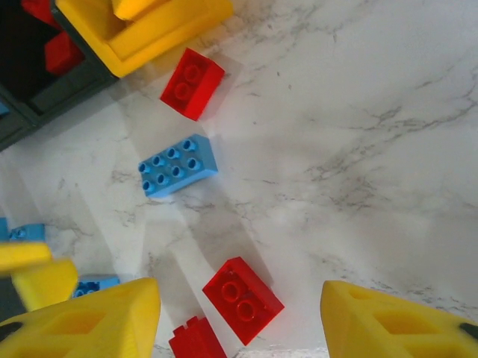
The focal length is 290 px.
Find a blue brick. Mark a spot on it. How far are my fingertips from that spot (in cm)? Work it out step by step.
Where the fingertips would meet: at (240, 294), depth ≈ 9.3 cm
Blue brick: at (188, 162), depth ≈ 22.5 cm
Ahead = object depth − fingertip depth = 22.5 − 9.3 = 13.2 cm
Right of the fingertips ≈ -3.9 cm
Down from the fingertips ≈ -5.1 cm
Total distance = √(ahead² + right² + down²) = √(13.2² + (-3.9)² + (-5.1)²) = 14.7 cm
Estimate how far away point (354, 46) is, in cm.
20.0
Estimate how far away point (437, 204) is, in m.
0.17
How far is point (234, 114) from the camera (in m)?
0.24
